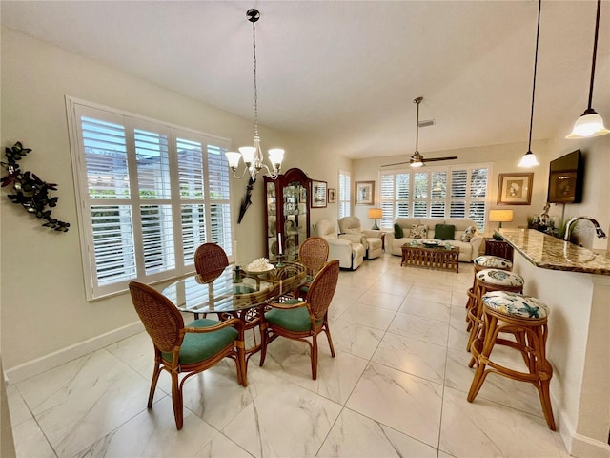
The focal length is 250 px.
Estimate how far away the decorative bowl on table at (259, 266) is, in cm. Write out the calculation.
Endpoints: (245, 270), (273, 264)
Actual size ≈ 28.5 cm
Size in pixels = √((273 - 245)² + (270 - 264)²) = 29 px
Distance = focal length × actual size / size in pixels = 250 × 28.5 / 29 = 245.7 cm
